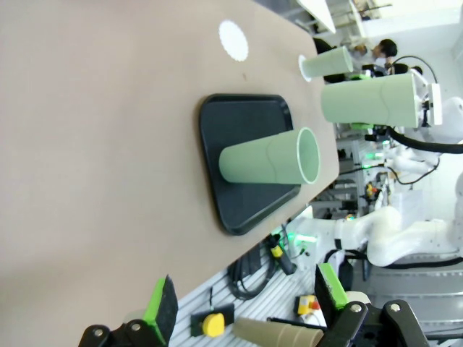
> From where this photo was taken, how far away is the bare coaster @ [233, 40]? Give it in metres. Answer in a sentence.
The depth of the bare coaster @ [233, 40] is 0.525 m.
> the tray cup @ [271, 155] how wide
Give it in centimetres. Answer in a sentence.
The breadth of the tray cup @ [271, 155] is about 7.2 cm.
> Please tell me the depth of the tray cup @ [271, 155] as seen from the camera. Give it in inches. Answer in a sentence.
The tray cup @ [271, 155] has a depth from the camera of 15.2 in.
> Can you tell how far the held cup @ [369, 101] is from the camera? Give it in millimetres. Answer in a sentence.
From the viewpoint of this photo, the held cup @ [369, 101] is 352 mm away.
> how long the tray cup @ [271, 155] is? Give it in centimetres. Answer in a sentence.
Taking its longest dimension, the tray cup @ [271, 155] measures about 17.5 cm.
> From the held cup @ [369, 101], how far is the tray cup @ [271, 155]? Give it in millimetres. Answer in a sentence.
The actual distance between the held cup @ [369, 101] and the tray cup @ [271, 155] is close to 175 mm.
